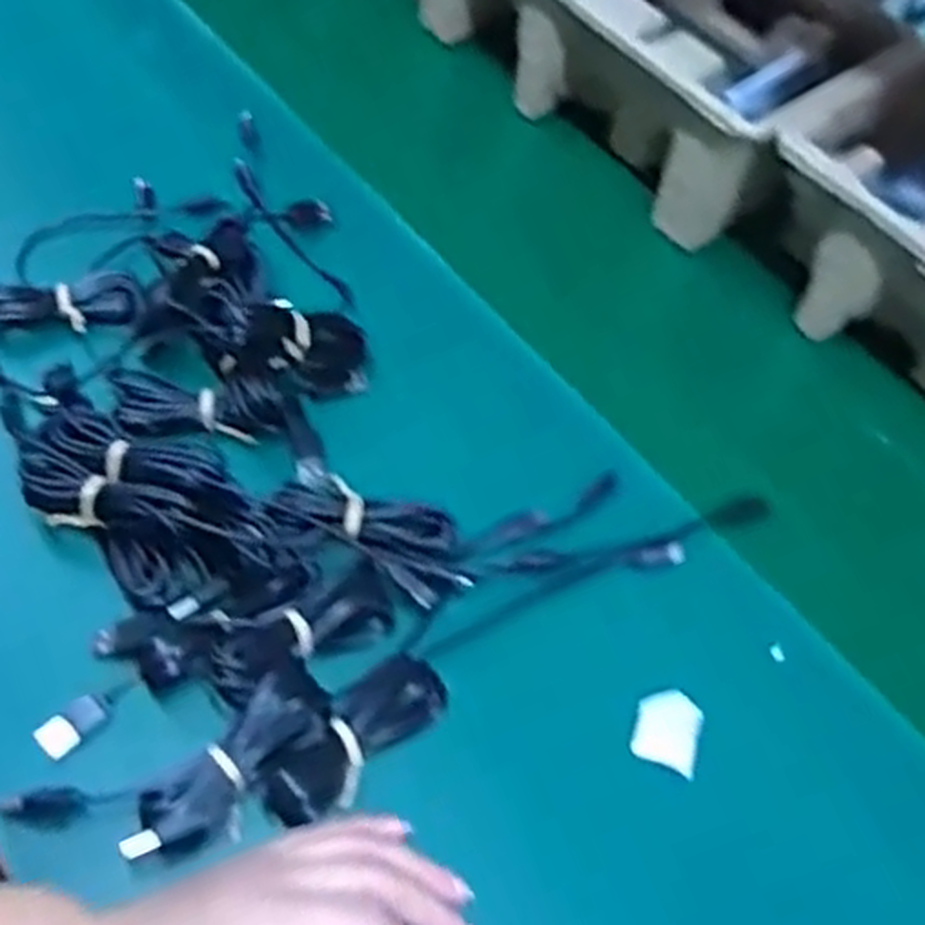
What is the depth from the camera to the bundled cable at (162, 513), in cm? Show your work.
Edge pixels: (11, 391), (214, 582)
Actual size parallel to the image plane ~ 13.0 cm
Apparent size = sqrt((214 - 11)**2 + (582 - 391)**2) = 279 px
Focal length ~ 1070 px
Depth = focal length * actual size / apparent size = 1070 * 13.0 / 279 = 49.9 cm
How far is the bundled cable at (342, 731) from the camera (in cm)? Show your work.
Edge pixels: (276, 819), (430, 665)
Actual size parallel to the image plane ~ 9.1 cm
Apparent size = sqrt((430 - 276)**2 + (819 - 665)**2) = 218 px
Depth = focal length * actual size / apparent size = 1070 * 9.1 / 218 = 44.7 cm
